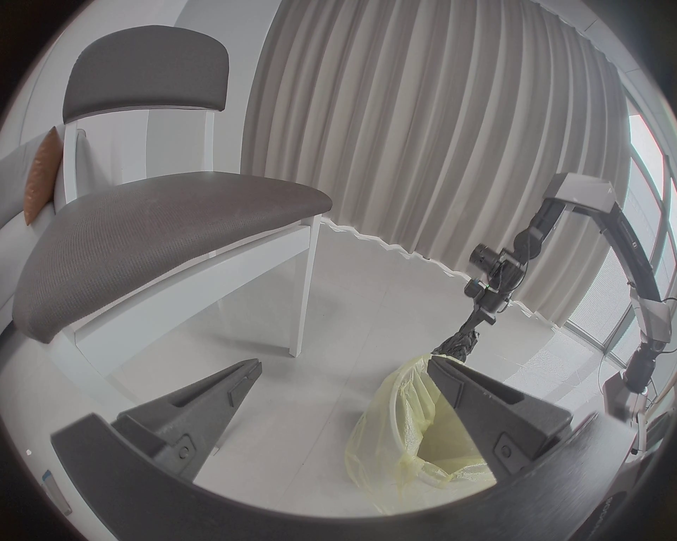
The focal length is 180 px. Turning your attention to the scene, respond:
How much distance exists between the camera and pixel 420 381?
0.847 ft

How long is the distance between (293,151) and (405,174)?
0.956 metres

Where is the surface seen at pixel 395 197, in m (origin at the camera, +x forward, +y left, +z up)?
(1.232, -0.409, 0.539)

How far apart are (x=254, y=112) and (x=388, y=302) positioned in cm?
208.0

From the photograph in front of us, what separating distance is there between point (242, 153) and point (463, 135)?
1972 millimetres

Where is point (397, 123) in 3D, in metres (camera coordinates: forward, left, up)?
(0.993, -0.392, 1.001)

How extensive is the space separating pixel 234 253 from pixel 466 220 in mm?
1411

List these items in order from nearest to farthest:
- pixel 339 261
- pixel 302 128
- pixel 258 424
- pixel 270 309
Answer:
pixel 258 424, pixel 270 309, pixel 339 261, pixel 302 128

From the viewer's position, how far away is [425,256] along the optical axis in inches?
52.97

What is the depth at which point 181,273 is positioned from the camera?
11.6 cm

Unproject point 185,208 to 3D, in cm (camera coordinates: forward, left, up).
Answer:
(12.3, 13.1, 5.4)

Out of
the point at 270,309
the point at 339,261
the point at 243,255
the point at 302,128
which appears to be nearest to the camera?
the point at 243,255

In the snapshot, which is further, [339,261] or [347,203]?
[347,203]

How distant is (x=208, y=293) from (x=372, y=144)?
141.7cm

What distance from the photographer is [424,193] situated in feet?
3.689

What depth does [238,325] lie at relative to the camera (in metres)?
0.537

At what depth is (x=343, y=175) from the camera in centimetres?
130.4

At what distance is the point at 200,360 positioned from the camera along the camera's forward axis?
40.1 centimetres

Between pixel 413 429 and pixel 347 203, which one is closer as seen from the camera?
pixel 413 429

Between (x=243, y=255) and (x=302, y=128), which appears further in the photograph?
(x=302, y=128)

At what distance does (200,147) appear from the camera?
13.99 inches

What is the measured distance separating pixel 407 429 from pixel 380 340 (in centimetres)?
43.2

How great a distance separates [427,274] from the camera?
1.143m
